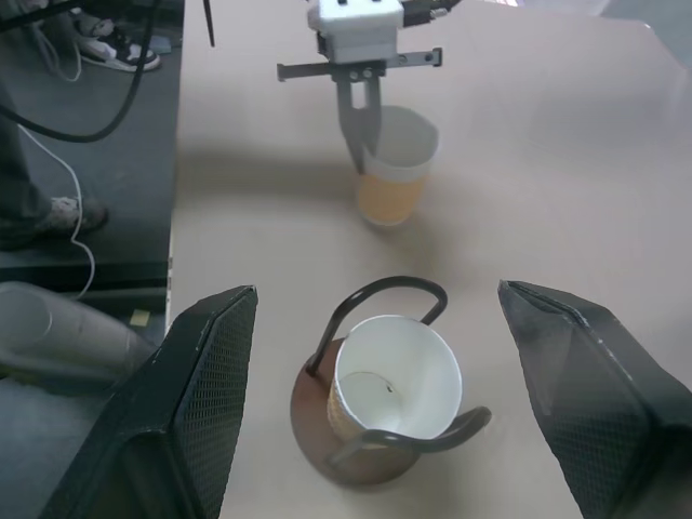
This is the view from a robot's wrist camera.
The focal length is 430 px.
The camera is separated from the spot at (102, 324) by 53.1 centimetres.
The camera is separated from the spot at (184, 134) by 42.2 centimetres.
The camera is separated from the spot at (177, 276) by 34.3 centimetres.
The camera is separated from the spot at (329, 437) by 29.2 centimetres.
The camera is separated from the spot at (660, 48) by 73.9 centimetres.
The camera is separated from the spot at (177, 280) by 34.1 centimetres.
